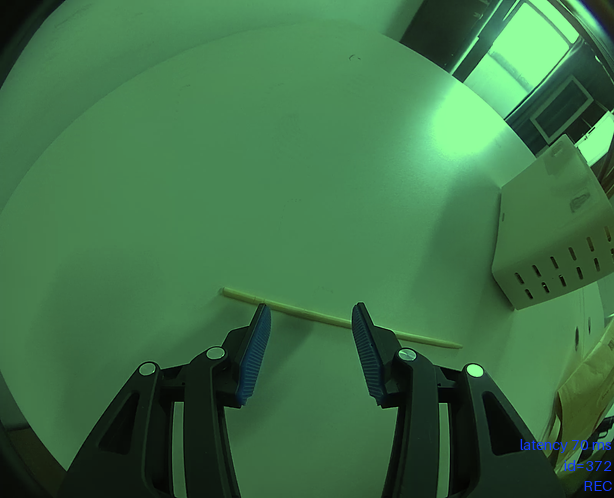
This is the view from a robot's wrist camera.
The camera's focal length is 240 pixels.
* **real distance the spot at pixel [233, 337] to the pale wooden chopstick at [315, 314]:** 72mm
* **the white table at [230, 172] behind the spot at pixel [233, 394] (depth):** 112mm
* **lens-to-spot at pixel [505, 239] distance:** 210mm
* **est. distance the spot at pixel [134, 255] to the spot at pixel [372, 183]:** 212mm
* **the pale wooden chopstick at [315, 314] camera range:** 153mm
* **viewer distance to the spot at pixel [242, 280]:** 149mm
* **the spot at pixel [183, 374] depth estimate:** 69mm
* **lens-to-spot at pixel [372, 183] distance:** 212mm
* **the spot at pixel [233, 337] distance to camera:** 91mm
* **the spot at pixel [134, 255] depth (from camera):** 135mm
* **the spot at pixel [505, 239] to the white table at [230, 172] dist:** 305mm
